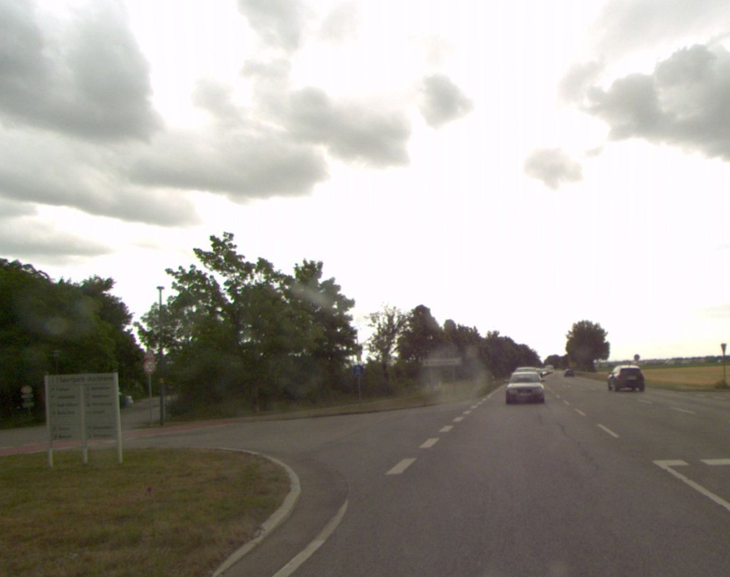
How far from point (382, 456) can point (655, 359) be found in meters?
46.5

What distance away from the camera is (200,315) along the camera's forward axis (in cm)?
3485

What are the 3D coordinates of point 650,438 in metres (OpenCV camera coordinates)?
(6.29, 3.25, 11.17)

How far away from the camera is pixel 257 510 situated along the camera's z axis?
22.4ft

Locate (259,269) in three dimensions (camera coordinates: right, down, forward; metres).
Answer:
(-5.47, -0.88, 35.05)

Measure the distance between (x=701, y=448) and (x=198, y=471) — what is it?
31.3ft

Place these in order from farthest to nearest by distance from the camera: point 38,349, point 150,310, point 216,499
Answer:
point 38,349, point 150,310, point 216,499

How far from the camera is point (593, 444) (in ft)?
35.8

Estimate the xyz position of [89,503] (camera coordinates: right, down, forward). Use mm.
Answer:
(-3529, 2901, 8287)

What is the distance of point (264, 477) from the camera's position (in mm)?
9459

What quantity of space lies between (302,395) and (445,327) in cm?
3089

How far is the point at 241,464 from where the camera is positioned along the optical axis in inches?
436

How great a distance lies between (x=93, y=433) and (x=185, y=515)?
5690mm

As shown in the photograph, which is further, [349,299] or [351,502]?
[349,299]

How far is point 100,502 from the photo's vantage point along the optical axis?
8.39 m

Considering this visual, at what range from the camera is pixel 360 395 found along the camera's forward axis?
145 ft

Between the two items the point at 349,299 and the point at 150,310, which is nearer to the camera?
the point at 150,310

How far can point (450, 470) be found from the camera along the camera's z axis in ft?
30.2

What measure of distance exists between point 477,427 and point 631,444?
219 inches

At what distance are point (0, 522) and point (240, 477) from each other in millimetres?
3012

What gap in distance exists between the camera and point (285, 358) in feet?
137

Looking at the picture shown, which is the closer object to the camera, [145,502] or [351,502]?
[351,502]

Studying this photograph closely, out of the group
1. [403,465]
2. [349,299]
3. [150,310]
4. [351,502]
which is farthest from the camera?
[349,299]
